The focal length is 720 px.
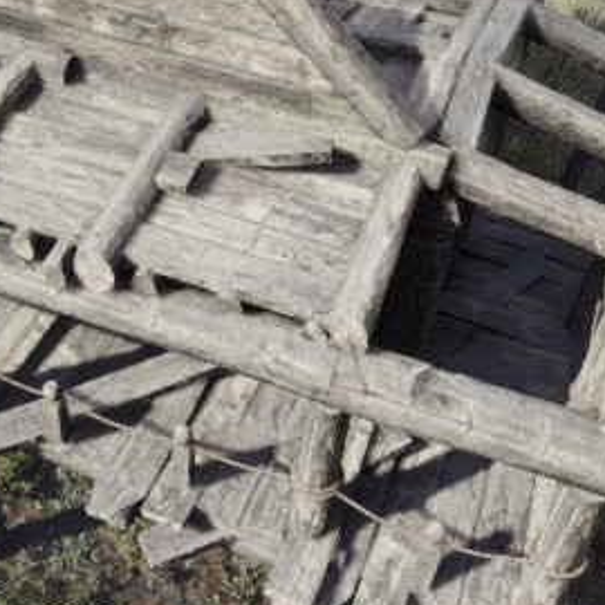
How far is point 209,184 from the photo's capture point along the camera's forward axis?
706 centimetres

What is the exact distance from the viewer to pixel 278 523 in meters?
7.45

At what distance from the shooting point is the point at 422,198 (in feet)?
25.0

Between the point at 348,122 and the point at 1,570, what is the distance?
24.3ft

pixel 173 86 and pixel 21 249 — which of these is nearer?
pixel 21 249

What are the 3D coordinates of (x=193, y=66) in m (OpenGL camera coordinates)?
(-1.12, 2.28, -7.60)

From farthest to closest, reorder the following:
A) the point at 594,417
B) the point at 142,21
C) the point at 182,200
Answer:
the point at 142,21, the point at 182,200, the point at 594,417

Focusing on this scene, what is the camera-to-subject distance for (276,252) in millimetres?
6583

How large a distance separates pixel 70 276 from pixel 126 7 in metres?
2.79

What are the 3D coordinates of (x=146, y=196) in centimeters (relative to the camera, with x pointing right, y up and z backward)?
(-145, 92, -675)

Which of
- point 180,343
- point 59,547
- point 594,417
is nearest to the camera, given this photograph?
point 594,417

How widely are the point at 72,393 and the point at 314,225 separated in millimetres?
3592

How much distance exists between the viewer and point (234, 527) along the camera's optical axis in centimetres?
746

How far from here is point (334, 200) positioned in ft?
23.2

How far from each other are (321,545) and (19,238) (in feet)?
13.9

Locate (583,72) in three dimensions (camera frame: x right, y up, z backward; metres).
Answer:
(8.37, 6.63, -23.69)

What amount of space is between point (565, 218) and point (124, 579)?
722cm

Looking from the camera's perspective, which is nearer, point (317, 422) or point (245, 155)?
point (317, 422)

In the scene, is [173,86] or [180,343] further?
[173,86]

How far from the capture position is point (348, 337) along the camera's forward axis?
613 centimetres

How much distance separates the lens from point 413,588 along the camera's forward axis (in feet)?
23.5

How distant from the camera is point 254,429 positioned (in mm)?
8401

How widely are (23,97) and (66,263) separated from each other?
7.35 ft
